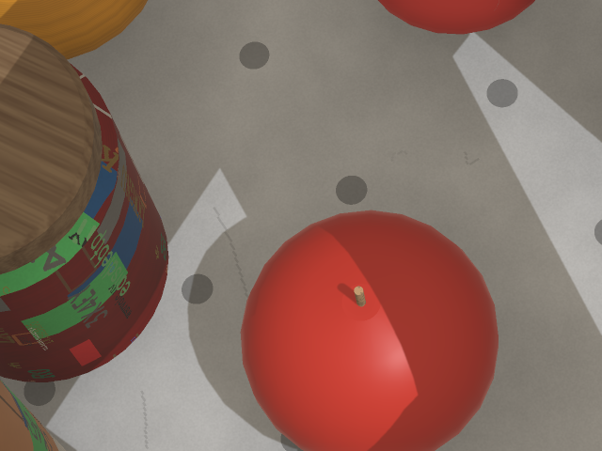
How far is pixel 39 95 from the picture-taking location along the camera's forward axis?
49.3cm

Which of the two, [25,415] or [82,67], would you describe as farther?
[82,67]

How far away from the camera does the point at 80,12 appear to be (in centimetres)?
56.7

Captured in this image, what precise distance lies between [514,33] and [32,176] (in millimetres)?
192

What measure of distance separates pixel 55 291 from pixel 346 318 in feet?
0.263

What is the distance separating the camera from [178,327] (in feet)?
1.905

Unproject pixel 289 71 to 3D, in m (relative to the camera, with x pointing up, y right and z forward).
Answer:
(0.051, -0.004, 0.608)

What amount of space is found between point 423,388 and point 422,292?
26mm

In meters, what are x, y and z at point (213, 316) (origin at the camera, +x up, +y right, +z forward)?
(-0.029, -0.028, 0.581)

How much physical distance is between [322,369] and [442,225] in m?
0.097

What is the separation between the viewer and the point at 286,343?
0.509m

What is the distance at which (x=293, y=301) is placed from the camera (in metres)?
0.511

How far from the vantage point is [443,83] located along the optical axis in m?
0.601

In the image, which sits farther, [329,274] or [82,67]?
[82,67]

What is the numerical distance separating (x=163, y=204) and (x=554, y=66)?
0.135 m

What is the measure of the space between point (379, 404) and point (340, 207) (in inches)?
4.02

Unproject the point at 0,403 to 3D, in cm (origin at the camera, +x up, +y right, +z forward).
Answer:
(-4.4, -7.4, 45.6)

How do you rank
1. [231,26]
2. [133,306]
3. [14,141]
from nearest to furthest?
[14,141], [133,306], [231,26]

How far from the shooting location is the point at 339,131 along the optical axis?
1.964 ft

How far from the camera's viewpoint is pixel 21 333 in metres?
0.525

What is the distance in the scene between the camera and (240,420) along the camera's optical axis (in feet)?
1.863

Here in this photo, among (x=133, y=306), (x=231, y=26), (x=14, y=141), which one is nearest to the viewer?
(x=14, y=141)
